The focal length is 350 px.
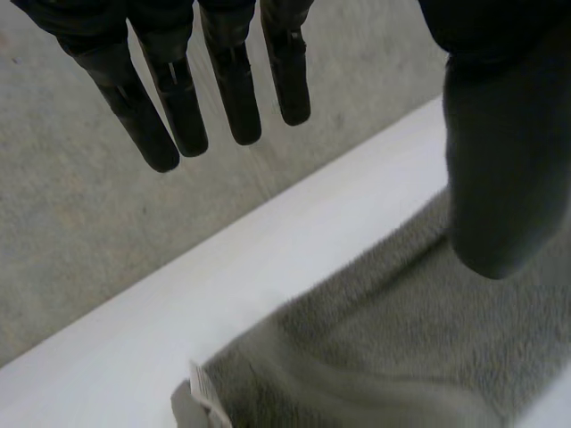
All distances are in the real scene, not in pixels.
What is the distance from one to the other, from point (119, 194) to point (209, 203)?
15.1 cm

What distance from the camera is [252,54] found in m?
0.64

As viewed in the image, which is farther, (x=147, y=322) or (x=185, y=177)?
(x=185, y=177)

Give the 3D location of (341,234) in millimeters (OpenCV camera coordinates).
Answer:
(66, 20, 421)

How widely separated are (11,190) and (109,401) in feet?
1.23

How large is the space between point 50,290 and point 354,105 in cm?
65.7

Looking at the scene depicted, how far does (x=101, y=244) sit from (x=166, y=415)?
0.39 m

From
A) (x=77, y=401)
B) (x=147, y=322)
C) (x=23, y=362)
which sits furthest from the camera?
(x=23, y=362)

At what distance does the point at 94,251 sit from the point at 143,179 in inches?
5.63

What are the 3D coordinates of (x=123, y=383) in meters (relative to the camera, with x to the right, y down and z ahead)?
(-0.158, 0.163, 0.338)

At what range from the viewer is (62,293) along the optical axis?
562 mm

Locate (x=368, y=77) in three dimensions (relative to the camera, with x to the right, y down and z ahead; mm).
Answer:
(174, -299, 744)

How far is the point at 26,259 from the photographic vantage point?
535mm

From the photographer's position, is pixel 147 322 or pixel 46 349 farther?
pixel 46 349

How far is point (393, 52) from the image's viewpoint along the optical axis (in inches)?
30.01

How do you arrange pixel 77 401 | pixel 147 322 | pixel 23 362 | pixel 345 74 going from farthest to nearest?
pixel 345 74, pixel 23 362, pixel 147 322, pixel 77 401

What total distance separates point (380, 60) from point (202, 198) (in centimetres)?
48.2

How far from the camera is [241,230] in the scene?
598mm

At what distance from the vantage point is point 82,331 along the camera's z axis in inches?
20.43

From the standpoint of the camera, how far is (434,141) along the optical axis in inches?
21.99

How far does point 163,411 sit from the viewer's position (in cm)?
27.8

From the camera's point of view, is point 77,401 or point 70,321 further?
point 70,321

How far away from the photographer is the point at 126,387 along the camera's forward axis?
0.33 meters
